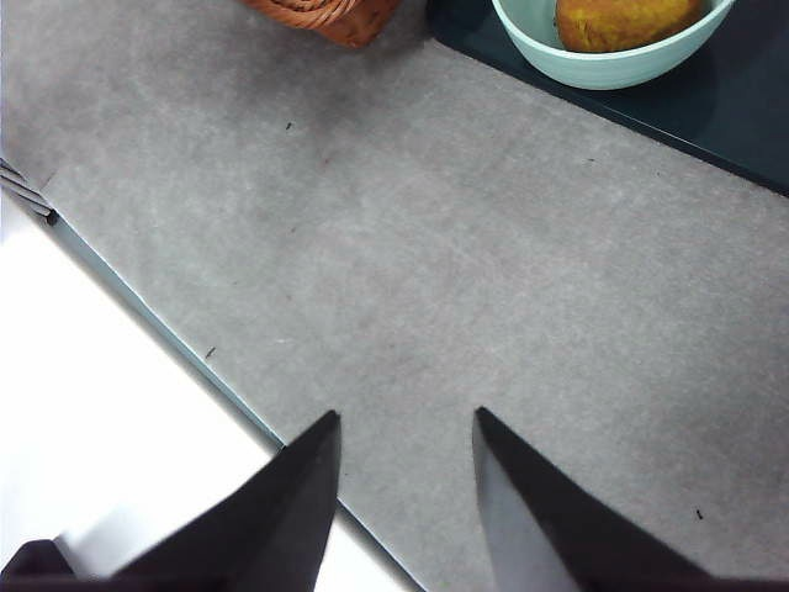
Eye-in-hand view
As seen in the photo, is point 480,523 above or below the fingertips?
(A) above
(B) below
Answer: B
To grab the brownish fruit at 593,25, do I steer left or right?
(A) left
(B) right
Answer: B
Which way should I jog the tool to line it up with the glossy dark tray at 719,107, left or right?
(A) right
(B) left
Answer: A
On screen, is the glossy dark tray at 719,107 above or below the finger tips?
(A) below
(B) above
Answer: B
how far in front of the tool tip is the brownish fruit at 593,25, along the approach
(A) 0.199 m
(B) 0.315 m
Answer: A
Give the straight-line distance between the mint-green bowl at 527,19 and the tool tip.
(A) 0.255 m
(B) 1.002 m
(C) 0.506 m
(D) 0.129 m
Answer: A
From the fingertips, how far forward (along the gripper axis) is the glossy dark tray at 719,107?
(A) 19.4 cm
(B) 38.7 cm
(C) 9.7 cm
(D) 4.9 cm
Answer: A
